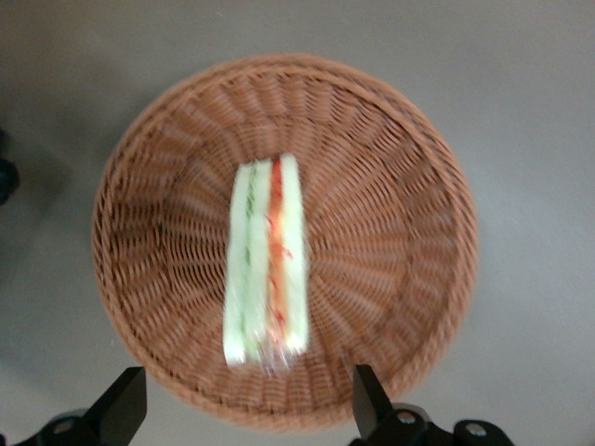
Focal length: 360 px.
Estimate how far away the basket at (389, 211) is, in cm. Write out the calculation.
Real size ≈ 29.1 cm
Edge pixels: (115, 326), (453, 157)
Size in the image = sqrt((453 - 115)^2 + (326 - 157)^2) = 378 px
Distance from the camera = focal length * real size / size in the image = 360 * 29.1 / 378 = 27.7 cm
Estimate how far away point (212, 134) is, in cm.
29.3
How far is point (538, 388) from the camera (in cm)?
33.9
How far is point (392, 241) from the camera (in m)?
0.310
